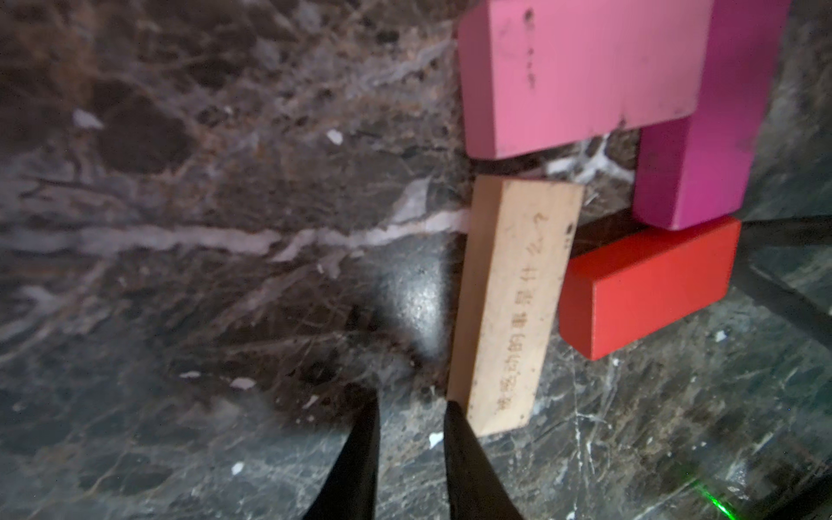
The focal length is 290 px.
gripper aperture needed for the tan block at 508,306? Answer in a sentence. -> A gripper closing on the tan block at 508,306 needs an opening of about 3 centimeters.
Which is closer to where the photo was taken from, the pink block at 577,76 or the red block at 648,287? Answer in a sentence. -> Between the pink block at 577,76 and the red block at 648,287, the one that comes first in depth is the pink block.
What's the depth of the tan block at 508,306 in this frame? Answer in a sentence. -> The z-distance from the camera to the tan block at 508,306 is 8 centimeters.
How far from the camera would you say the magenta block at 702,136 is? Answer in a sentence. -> The estimated depth of the magenta block at 702,136 from the camera is 8 centimeters.
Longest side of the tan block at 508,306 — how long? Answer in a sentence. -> The real-world length of the tan block at 508,306 comes to approximately 7 centimeters.
